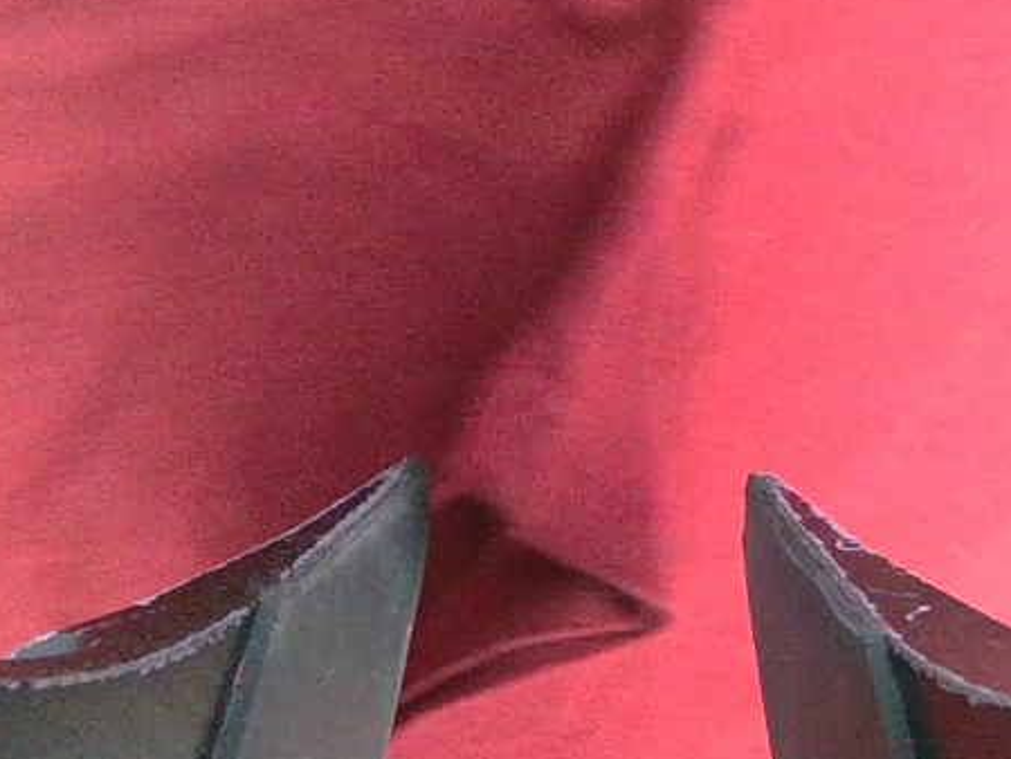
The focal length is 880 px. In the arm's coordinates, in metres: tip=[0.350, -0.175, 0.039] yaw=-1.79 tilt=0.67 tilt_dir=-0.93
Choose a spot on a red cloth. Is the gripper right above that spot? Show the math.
Red cloth: at (618, 178)
Where the gripper would land: (533, 435)
Offset right in the picture ≈ 0.016 m
Offset up in the picture ≈ 0.048 m
Picture right, in the arm's axes = (cos(yaw), sin(yaw)) = (cos(-1.79), sin(-1.79)) = (-0.217, -0.976)
Picture up, in the arm's axes = (-sin(yaw), cos(yaw)) = (0.976, -0.217)
Move = offset right × picture right + offset up × picture up = 0.016 × (-0.217, -0.976) + 0.048 × (0.976, -0.217) = (0.043, -0.026) m
Goal = tip + move = (0.350, -0.175) + (0.043, -0.026) = (0.393, -0.201) m
Length of the move = √(0.043² + (-0.026)²) = 0.050 m
Lined up (within 0.02 m)? 0.050 ≥ 0.02, so no
